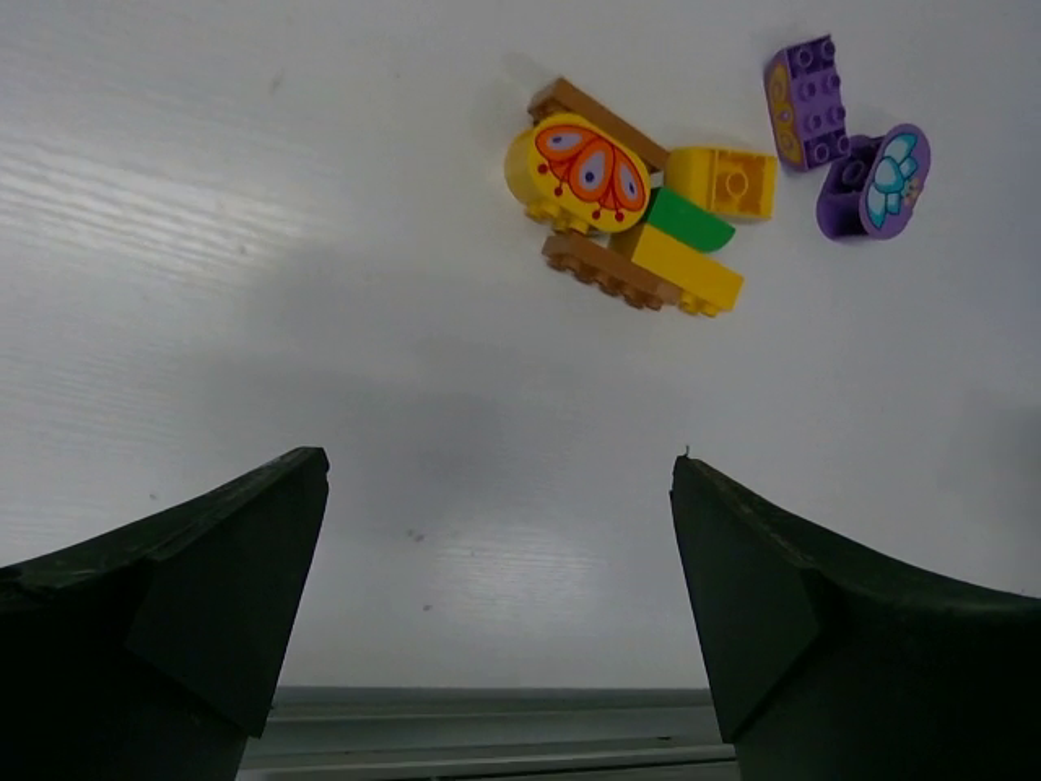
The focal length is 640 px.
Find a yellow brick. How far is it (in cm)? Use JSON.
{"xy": [709, 285], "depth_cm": 31.3}
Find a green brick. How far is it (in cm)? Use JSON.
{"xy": [670, 212], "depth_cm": 29.8}
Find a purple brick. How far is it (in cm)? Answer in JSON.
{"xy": [804, 85], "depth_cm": 32.1}
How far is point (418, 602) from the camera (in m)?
0.33
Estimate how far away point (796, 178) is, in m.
0.35
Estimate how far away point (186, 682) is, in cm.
8.9
